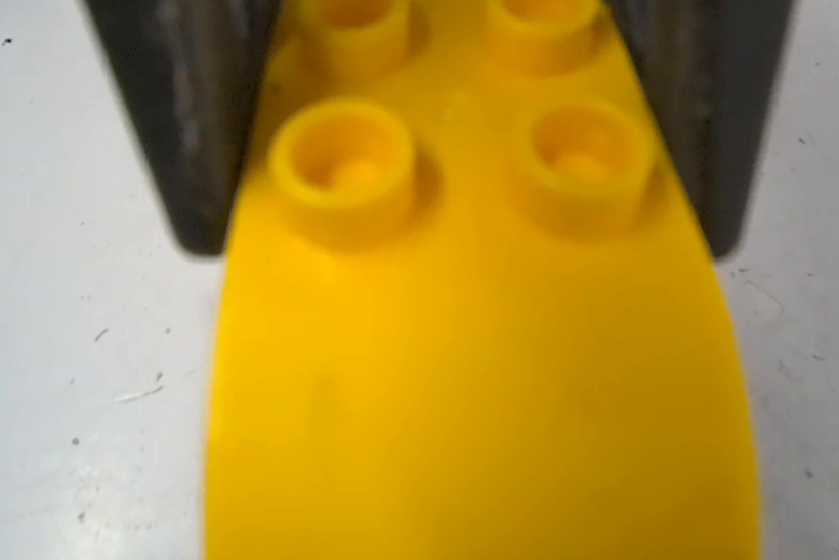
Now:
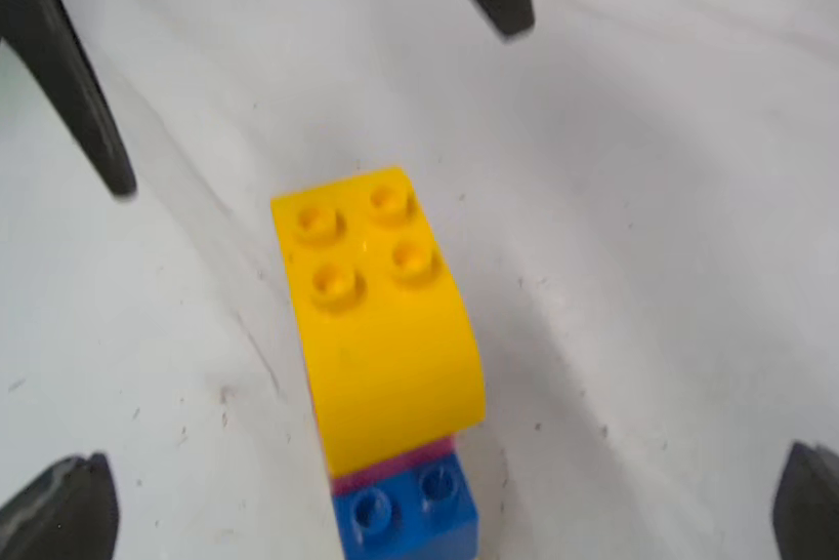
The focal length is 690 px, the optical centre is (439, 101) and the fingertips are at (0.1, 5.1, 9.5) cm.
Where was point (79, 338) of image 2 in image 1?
[58, 214]
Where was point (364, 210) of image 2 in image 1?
[484, 11]
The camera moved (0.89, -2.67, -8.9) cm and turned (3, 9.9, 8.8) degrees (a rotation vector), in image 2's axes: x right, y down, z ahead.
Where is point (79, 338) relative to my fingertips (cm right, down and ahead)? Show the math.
In image 1: (58, 214)
Lens distortion: small
Corrected for the turn = (58, 214) rotated by (-3, -9.9, -8.8) degrees = (-93, 342)
Parallax in x = -93 - 79 = -172 px
Pixels from centre = -93 - 439 = -532 px
Depth = (focal length · move right - pixels from centre · move ahead) / parallax = (690 · 0.89 - (-532) · (-8.9)) / (-172) = (614.1 - 4734.8) / (-172) = -4120.7 / (-172) = 24.0 cm
Right of the camera ≈ -12.5 cm
Down from the camera ≈ 7.7 cm
From the fingertips = (right, down, depth) - fingertips = (-12.5, 7.7, 24.0) - (0.1, 5.1, 9.5) = (-12.6, 2.6, 14.5) cm
Is that point where the fingertips would close? no
